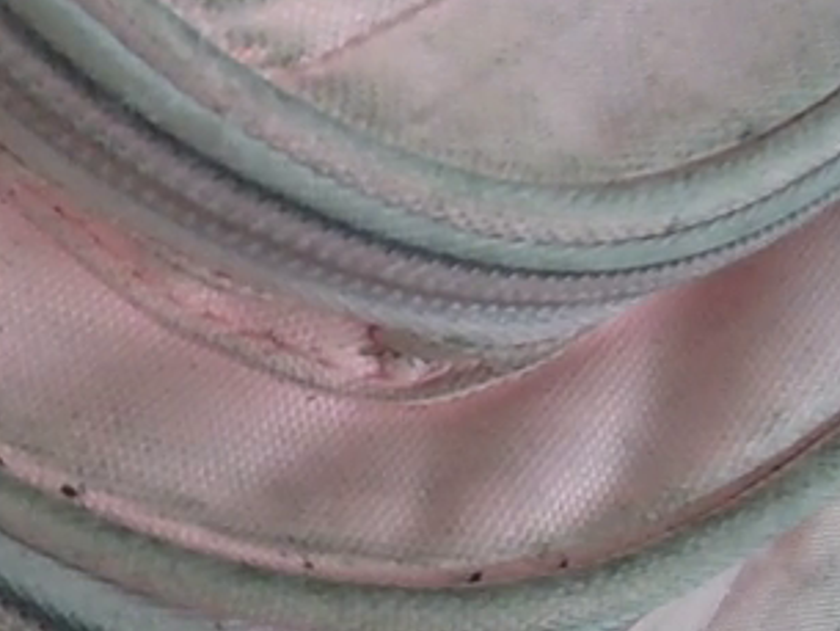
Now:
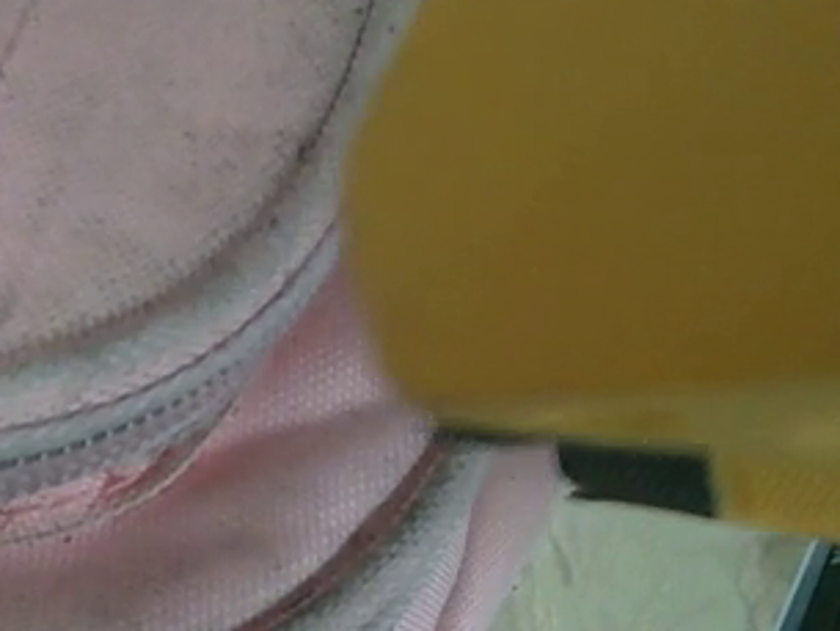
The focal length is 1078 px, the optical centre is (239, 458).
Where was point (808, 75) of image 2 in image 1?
out of view
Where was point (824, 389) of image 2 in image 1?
out of view
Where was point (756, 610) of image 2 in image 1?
out of view
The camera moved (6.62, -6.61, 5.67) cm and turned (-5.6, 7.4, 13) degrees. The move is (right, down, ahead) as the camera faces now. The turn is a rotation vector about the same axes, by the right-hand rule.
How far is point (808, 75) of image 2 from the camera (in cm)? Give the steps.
Match in image 1: out of view, so can't triangulate
Depth ≈ 3.5 cm
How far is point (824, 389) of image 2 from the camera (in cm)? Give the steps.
Match in image 1: out of view, so can't triangulate
Depth ≈ 3.6 cm
